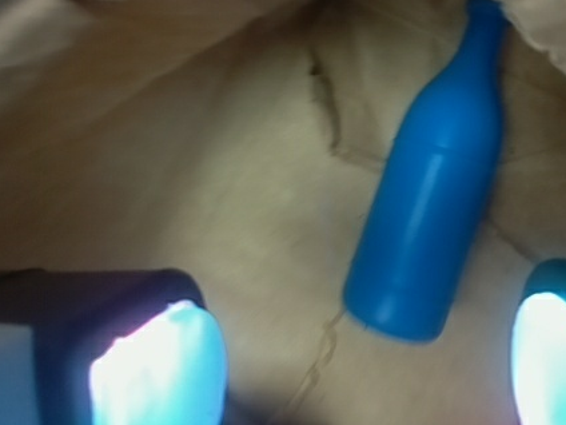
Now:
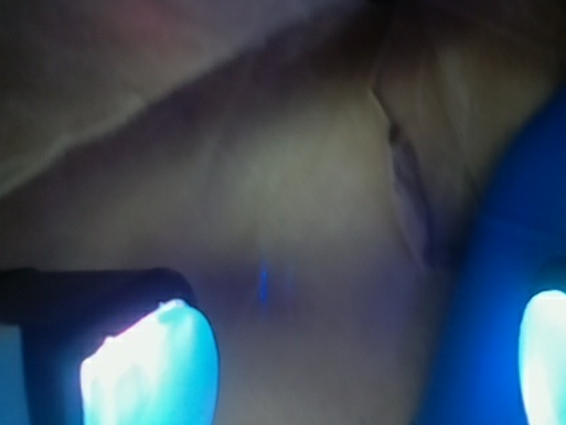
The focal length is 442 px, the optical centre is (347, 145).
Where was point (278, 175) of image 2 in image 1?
[254, 100]
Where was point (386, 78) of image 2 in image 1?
[321, 43]
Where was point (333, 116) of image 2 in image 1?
[288, 66]
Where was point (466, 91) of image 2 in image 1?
[370, 54]
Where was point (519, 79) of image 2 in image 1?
[405, 48]
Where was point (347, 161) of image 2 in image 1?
[295, 93]
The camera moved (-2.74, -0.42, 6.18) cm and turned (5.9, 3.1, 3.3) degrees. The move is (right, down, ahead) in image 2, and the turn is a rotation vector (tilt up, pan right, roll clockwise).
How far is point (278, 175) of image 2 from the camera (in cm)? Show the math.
Same point in image 1: (254, 100)
Lens distortion: small
Corrected for the turn = (254, 100) rotated by (-5.9, -3.1, -3.3) degrees = (228, 152)
Disparity in x = 228 - 278 = -50 px
Pixels from centre = 228 - 347 = -119 px
Depth = (focal length * move right - pixels from centre * move ahead) / disparity = (442 * (-2.74) - (-119) * 6.18) / (-50) = (-1211.08 - (-735.42)) / (-50) = -475.66 / (-50) = 9.5 cm
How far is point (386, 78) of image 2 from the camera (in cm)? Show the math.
Same point in image 1: (321, 43)
Lens distortion: small
Corrected for the turn = (321, 43) rotated by (-5.9, -3.1, -3.3) degrees = (293, 92)
Disparity in x = 293 - 386 = -93 px
Pixels from centre = 293 - 347 = -54 px
Depth = (focal length * move right - pixels from centre * move ahead) / disparity = (442 * (-2.74) - (-54) * 6.18) / (-93) = (-1211.08 - (-333.72)) / (-93) = -877.36 / (-93) = 9.4 cm
